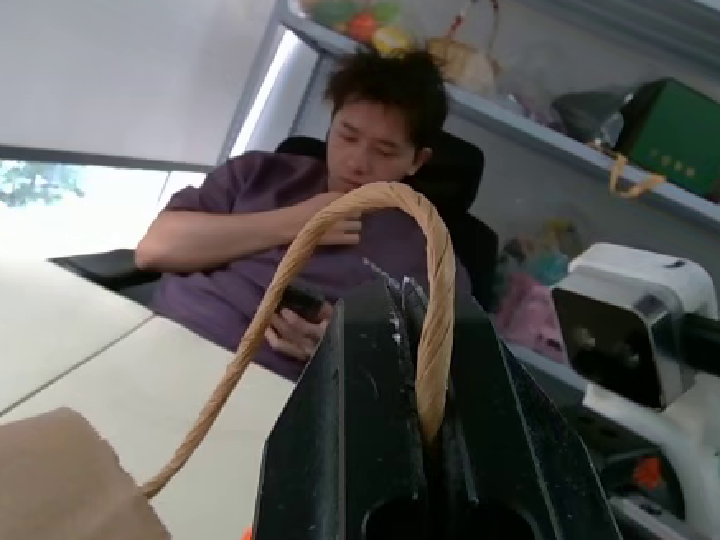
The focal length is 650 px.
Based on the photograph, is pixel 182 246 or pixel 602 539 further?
pixel 182 246

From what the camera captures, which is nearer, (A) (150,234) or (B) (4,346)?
(B) (4,346)

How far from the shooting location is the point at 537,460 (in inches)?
2.46

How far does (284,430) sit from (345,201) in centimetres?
4.4

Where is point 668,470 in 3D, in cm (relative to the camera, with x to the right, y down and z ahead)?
(10.0, 6.5, 21.5)

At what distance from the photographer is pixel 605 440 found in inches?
8.04

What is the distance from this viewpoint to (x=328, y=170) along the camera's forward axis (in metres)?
1.09

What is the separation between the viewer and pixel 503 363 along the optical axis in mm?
72

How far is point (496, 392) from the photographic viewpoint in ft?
0.22

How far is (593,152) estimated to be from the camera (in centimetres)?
134.6

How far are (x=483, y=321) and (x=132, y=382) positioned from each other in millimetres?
496

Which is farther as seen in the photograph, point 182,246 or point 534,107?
point 534,107

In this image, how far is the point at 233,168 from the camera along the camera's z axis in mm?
1066

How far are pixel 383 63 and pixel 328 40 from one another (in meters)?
0.50

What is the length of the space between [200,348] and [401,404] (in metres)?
0.61

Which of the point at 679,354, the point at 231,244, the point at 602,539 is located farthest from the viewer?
the point at 231,244

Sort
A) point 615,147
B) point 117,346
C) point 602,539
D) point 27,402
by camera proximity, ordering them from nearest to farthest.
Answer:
point 602,539
point 27,402
point 117,346
point 615,147

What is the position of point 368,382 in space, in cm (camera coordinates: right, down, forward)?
(0.1, 1.2, 6.7)

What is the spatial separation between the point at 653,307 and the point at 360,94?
0.89 meters

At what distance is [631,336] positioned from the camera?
200 millimetres

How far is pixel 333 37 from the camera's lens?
1.48 metres

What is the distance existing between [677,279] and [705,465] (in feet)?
0.21

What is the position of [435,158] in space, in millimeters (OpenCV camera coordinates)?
(135, -200, 1170)
